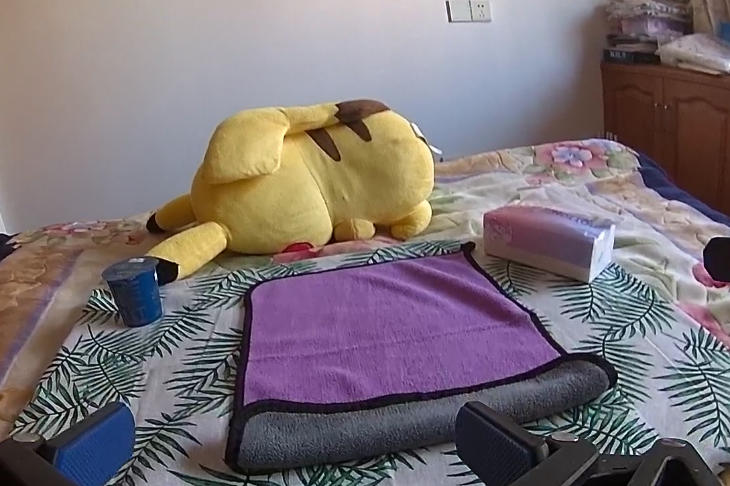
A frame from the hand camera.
Pick the tissue box at column 570, row 246 as your reference: is the blue cup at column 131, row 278 to the left or to the right in the frame?
a. left
b. right
Answer: a
With the camera as the reference point, is the purple towel at column 366, row 360 closer or farther than the yellow plush toy?
a. farther
b. closer
Answer: b
Down or up in the picture: which way must the blue cup go to end up at the purple towel at column 366, row 360?
a. up
b. down
Answer: b
